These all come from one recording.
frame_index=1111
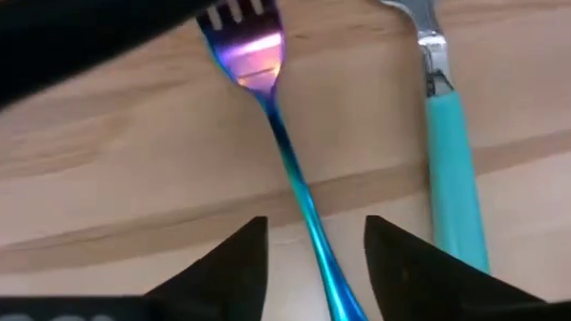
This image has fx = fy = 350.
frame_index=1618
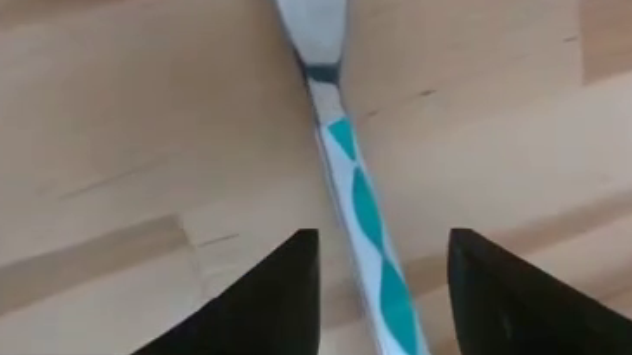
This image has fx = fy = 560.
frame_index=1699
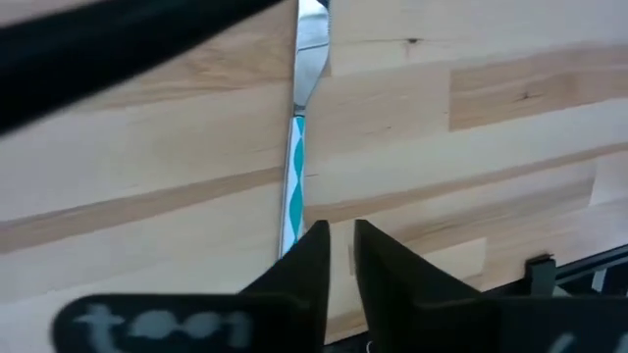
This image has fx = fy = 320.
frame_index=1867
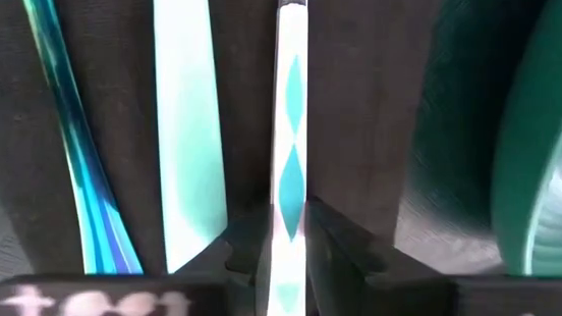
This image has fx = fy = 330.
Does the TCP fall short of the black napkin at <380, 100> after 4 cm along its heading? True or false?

False

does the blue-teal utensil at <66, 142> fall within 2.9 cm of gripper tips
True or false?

False

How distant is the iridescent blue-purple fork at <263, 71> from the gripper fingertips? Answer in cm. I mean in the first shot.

Roughly 5.3 cm

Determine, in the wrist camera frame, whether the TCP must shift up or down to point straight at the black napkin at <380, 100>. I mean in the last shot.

Up

